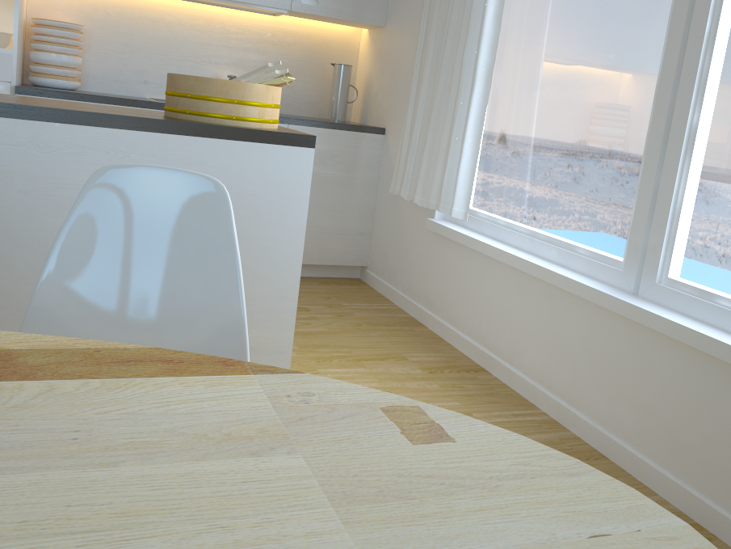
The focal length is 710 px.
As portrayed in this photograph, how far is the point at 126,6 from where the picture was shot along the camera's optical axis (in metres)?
4.05

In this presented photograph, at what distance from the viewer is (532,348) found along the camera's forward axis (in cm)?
287

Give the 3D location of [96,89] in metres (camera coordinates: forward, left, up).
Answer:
(4.11, 1.58, 1.08)

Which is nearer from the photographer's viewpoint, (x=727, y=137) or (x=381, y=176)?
(x=727, y=137)

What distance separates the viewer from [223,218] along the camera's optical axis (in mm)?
1330

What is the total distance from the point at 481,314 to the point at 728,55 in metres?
1.49

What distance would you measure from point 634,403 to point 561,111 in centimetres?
119

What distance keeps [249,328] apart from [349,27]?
290 cm

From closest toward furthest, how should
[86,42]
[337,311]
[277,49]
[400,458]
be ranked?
[400,458] < [337,311] < [86,42] < [277,49]

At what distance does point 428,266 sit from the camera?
369 centimetres

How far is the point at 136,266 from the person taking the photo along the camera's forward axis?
1.34 m

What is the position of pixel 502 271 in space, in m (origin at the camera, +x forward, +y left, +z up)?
(3.07, -0.59, 0.02)

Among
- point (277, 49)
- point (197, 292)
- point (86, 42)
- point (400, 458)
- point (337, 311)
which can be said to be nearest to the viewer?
point (400, 458)

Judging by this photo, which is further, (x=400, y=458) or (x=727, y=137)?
(x=727, y=137)

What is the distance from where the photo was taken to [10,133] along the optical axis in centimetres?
190

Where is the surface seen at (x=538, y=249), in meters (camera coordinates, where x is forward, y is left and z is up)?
(2.94, -0.71, 0.10)

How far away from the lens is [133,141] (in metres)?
2.02

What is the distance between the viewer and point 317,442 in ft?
2.35

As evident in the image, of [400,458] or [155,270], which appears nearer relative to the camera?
[400,458]

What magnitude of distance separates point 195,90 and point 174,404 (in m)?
1.61

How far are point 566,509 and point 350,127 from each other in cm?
365

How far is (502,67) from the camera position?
3.26m

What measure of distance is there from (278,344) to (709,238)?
1.39 meters
